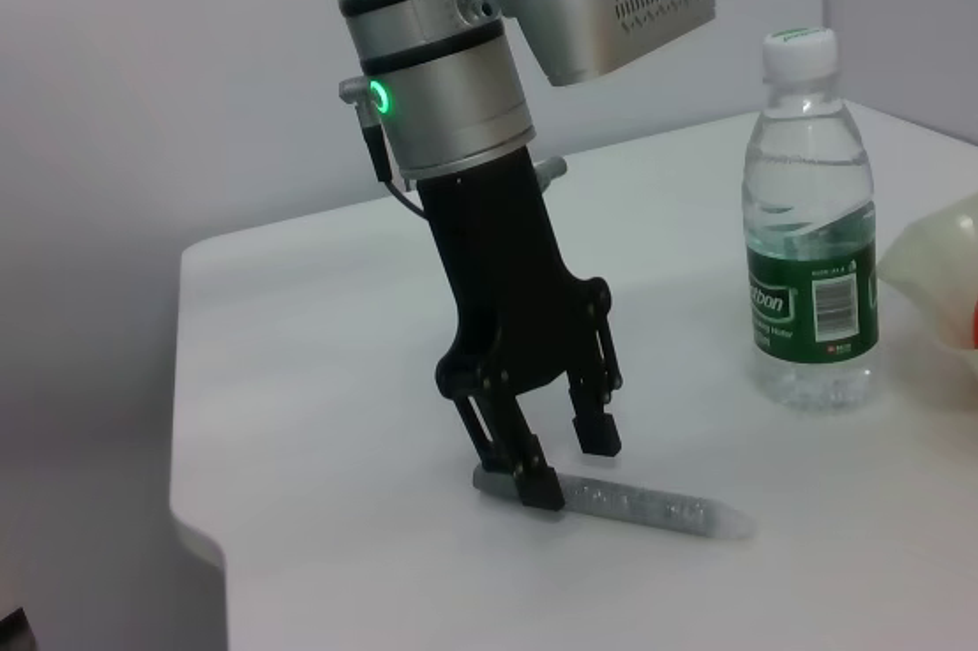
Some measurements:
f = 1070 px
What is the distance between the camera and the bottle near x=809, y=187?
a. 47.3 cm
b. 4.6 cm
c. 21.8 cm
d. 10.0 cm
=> a
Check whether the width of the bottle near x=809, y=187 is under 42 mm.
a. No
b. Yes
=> a
